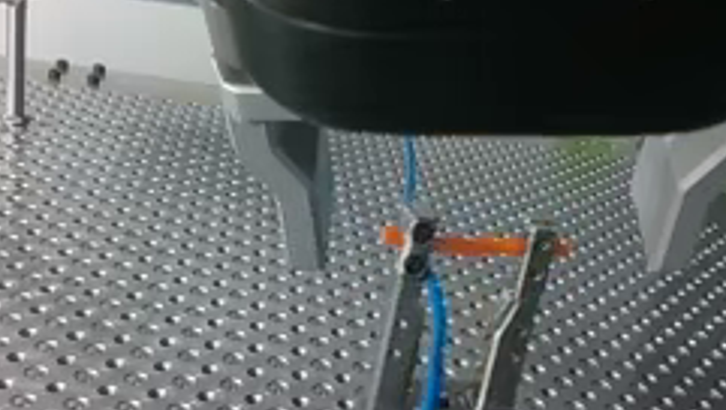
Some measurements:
Of the point at (143, 387) and the point at (194, 215), the more remote from the camera is the point at (194, 215).
The distance between the camera and the point at (25, 13) comes out to 61.6 cm.
In this photo, of the point at (405, 327) and the point at (341, 315), the one closer to the camera is the point at (405, 327).
A string stretched from the point at (405, 327) to the point at (341, 315) would measure 29.0 cm.
From the lens, the point at (122, 37) is about 121.1 cm away.
In camera coordinates, the point at (510, 221) has a depth of 62.5 cm.
